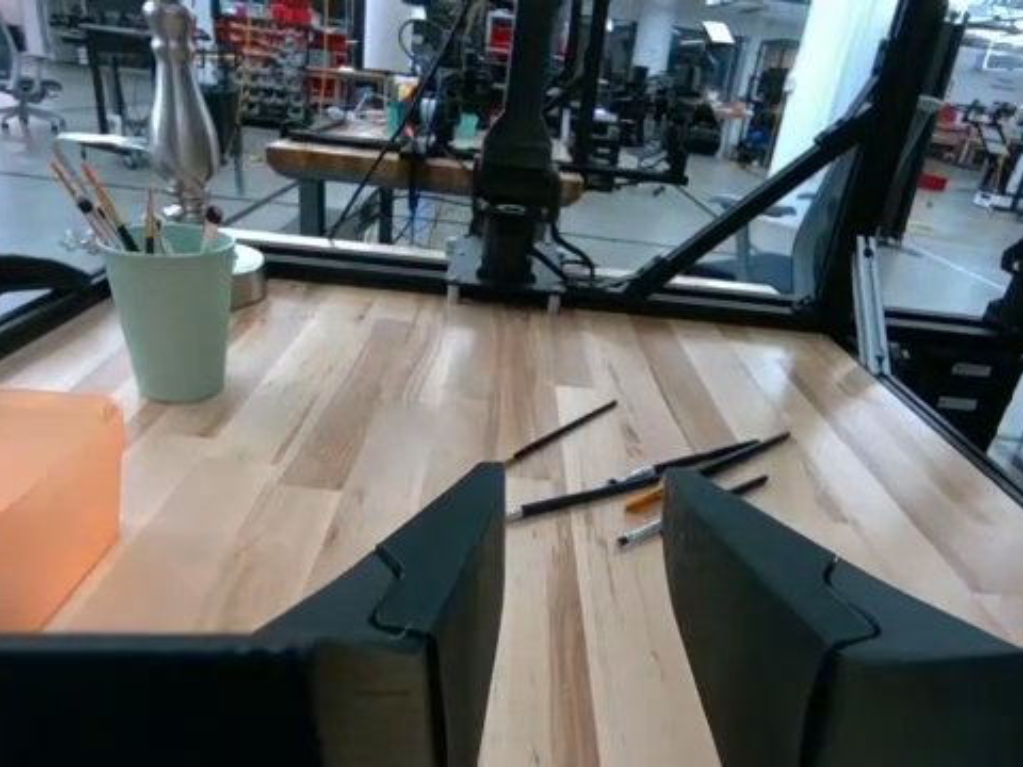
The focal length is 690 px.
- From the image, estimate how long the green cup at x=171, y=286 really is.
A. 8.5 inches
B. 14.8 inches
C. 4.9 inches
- C. 4.9 inches
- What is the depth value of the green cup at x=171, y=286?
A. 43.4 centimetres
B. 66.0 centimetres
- A. 43.4 centimetres
